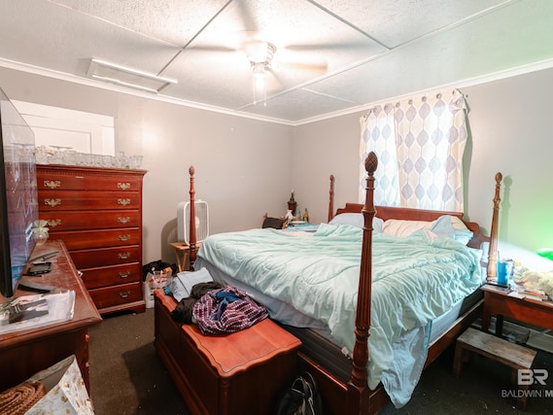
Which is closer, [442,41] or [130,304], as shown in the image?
[442,41]

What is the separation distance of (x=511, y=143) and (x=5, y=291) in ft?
12.1

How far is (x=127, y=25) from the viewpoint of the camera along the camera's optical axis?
1.90 metres

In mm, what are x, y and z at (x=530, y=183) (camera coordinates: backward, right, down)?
(-2462, 2243, -215)

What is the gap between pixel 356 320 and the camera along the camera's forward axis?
1293 millimetres

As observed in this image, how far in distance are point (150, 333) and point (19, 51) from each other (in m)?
2.69

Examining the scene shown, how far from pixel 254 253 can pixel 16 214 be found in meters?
1.40

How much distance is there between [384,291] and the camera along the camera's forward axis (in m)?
1.48

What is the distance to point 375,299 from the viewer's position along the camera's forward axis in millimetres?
1420

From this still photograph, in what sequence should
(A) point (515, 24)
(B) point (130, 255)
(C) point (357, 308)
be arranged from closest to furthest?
(C) point (357, 308), (A) point (515, 24), (B) point (130, 255)

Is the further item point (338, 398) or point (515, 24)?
point (515, 24)

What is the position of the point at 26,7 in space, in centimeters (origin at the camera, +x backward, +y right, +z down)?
(-173, -156, -125)

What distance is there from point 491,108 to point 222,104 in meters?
3.04

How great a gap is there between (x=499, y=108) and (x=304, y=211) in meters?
2.77

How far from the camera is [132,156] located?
2962 mm

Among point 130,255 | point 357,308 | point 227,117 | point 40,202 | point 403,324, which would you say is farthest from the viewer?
point 227,117

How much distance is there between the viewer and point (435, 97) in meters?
2.98

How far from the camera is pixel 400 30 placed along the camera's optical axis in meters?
1.90

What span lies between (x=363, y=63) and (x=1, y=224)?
261cm

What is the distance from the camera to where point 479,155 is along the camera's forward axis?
2764mm

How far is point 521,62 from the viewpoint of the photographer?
2372mm

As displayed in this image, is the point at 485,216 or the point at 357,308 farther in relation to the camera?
the point at 485,216

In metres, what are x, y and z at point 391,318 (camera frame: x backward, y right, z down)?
(-1.45, 0.60, 0.58)
